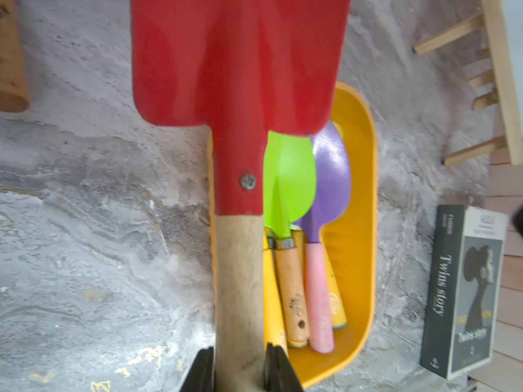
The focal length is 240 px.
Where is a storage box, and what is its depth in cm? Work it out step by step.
Location: (471, 229)
Edges: (453, 377), (473, 207)
Size in pixels = √((473 − 453)² + (377 − 207)²) = 171 px
Actual size ≈ 26.4 cm
Distance from the camera = focal length × actual size / size in pixels = 240 × 26.4 / 171 = 37.1 cm
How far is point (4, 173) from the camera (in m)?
0.158
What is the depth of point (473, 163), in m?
0.462
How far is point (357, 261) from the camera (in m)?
0.248
